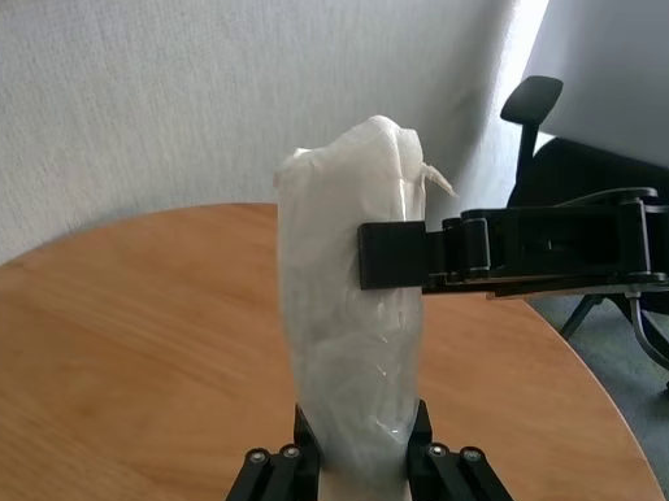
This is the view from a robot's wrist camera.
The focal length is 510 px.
[request] Depth estimate for the black office chair at (542, 107), please. Report lengths in centimetres. Round it. Leave out the unit.
[reply] 107
[request] What's the distance from my viewpoint to the sandbag at (356, 335) in centimetres? Round it. Leave out the unit.
[reply] 15
[request] What's the depth of the spot at pixel (218, 423) in this frame in centimetres? Round it. Leave out the unit.
[reply] 35
[request] Please give distance of the black office chair at (542, 107) from the sandbag at (356, 335). Report lengths in centimetres. Round it. Leave out the unit.
[reply] 107
[request] Length of the straight line joining the spot at pixel (517, 14) and the spot at pixel (266, 31) in centimetres? Round it. Leave out the unit.
[reply] 76
[request] How far off is the spot at pixel (609, 103) from whoever took this picture in centimetres? Round it. Leave out the unit.
[reply] 115
[request] How far away from the viewer does the spot at pixel (378, 92) sit in centimetres? Round it. Leave out the unit.
[reply] 84
[request] Out of the spot at pixel (266, 31) and the spot at pixel (243, 492), which is closer in?
[reply] spot at pixel (243, 492)
